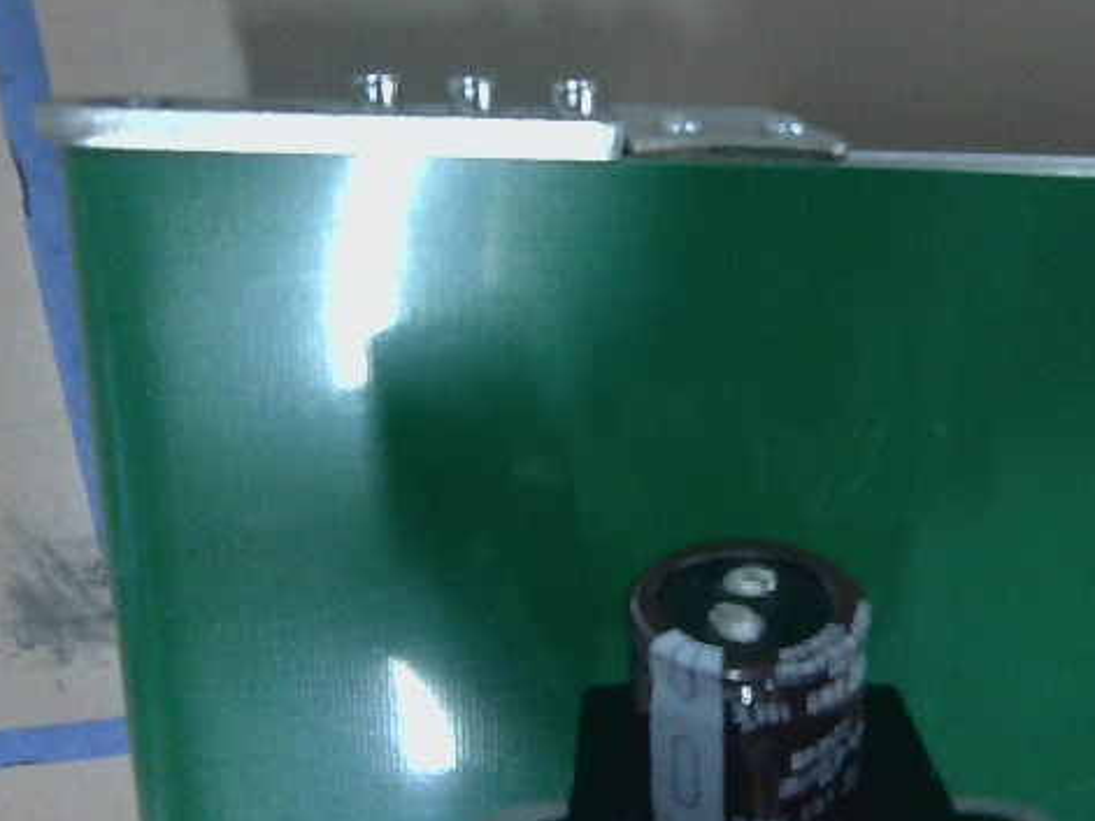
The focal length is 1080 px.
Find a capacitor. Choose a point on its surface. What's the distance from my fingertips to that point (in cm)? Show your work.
Where the fingertips would meet: pixel (738, 752), depth: about 16.0 cm
Capacitor: pixel (749, 629), depth: about 13.5 cm
Forward = object depth - fingertip depth = 13.5 - 16.0 = -2.5 cm
Right of the fingertips: about 0.0 cm
Down from the fingertips: about -2.5 cm
Total distance = sqrt(forward^2 + right^2 + down^2) = sqrt((-2.5)^2 + 0.0^2 + (-2.5)^2) = 3.5 cm
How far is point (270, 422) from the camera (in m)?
0.160
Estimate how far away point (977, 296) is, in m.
0.166
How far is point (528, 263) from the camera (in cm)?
15.7
